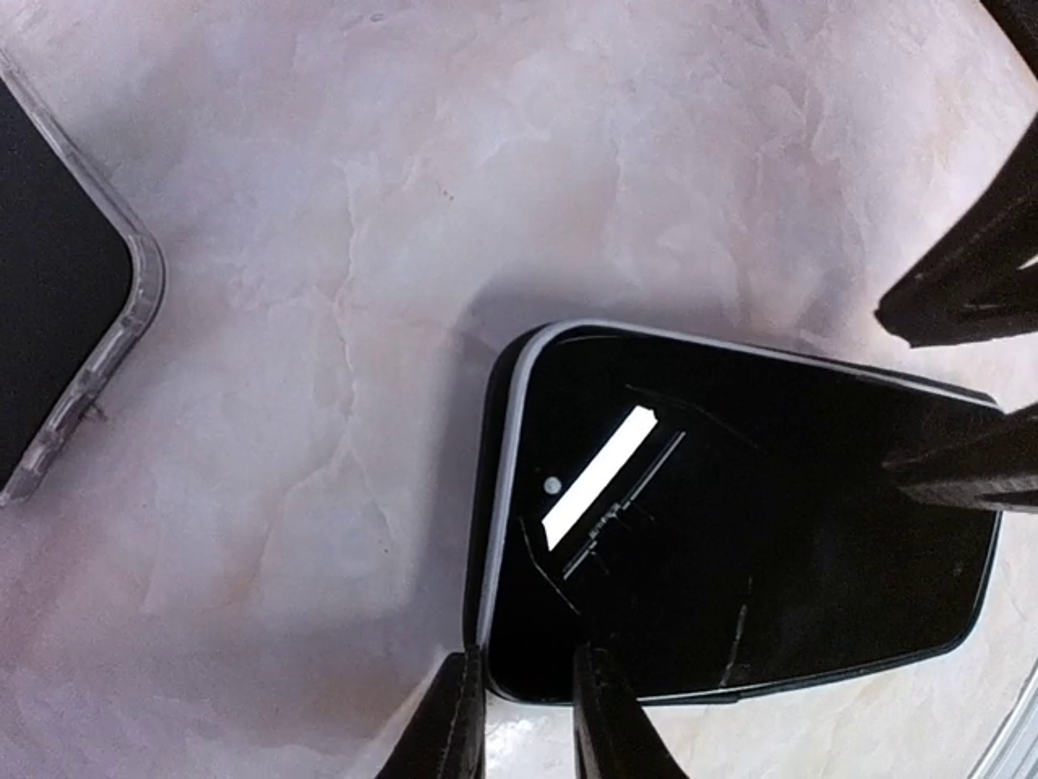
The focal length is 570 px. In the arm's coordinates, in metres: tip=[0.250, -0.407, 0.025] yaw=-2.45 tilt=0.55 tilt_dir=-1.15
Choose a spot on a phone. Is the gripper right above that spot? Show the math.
Phone: pixel (81, 266)
Spot straight below the gripper: (523, 664)
Offset right in the image: about -0.089 m
Offset up in the image: about 0.078 m
Image right, in the arm's axes = (cos(yaw), sin(yaw)) = (cos(-2.45), sin(-2.45)) = (-0.770, -0.638)
Image up, in the arm's axes = (-sin(yaw), cos(yaw)) = (0.638, -0.770)
Move = offset right * image right + offset up * image up = -0.089 * (-0.770, -0.638) + 0.078 * (0.638, -0.770) = (0.118, -0.003) m
Target = tip + move = (0.250, -0.407) + (0.118, -0.003) = (0.368, -0.410) m
Length of the move = sqrt(0.118^2 + (-0.003)^2) = 0.118 m
Lined up (within 0.02 m)? 0.118 >= 0.02, so no
